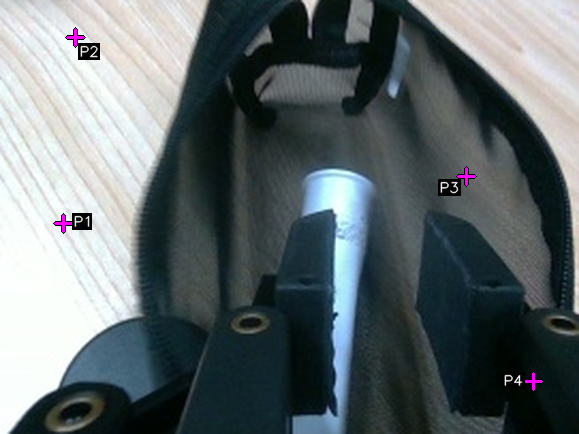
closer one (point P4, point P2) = Point P4
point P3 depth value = 192 mm
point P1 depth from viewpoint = 179 mm
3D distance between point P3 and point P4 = 145 mm
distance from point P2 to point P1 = 96 mm
